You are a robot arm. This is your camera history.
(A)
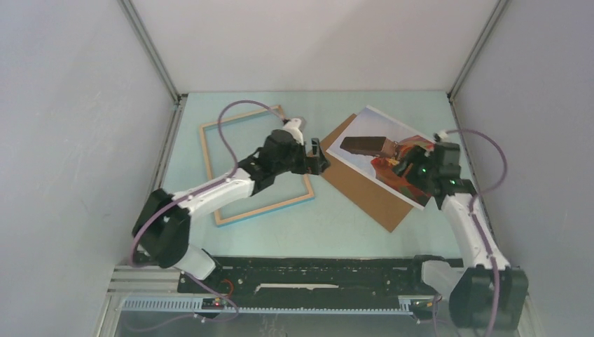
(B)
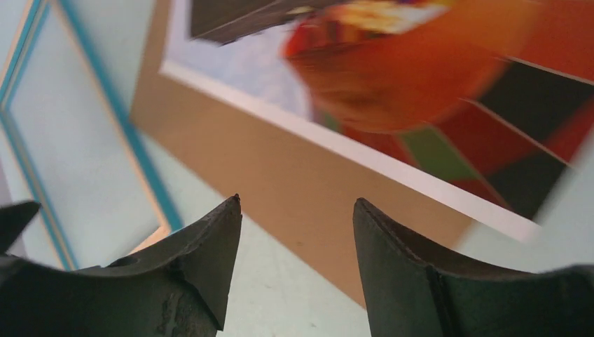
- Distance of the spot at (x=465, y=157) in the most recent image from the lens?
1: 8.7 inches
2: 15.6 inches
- 1
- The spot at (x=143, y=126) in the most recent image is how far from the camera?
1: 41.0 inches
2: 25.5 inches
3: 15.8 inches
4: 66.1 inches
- 3
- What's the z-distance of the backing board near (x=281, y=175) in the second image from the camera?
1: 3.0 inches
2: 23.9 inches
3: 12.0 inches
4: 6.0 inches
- 3
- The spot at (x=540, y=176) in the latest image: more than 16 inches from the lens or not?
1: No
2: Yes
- 1
